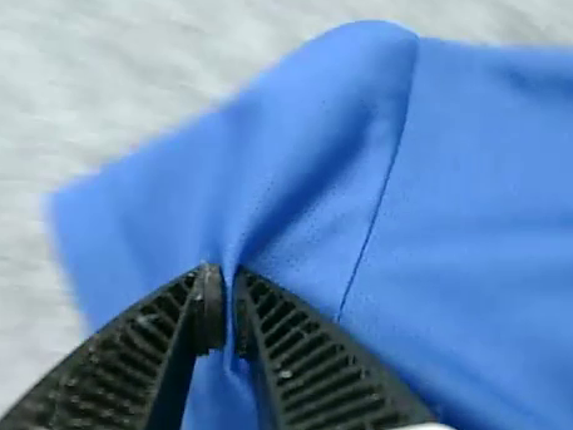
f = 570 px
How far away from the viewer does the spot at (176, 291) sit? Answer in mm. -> Approximately 120 millimeters.
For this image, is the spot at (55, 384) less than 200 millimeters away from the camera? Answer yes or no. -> Yes.
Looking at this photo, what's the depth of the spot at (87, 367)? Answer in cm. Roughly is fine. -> Approximately 9 centimeters.
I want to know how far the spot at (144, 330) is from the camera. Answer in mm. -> Approximately 106 millimeters.
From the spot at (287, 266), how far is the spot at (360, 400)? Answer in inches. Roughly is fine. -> Approximately 3 inches.
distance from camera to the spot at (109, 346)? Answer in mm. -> Approximately 100 millimeters.
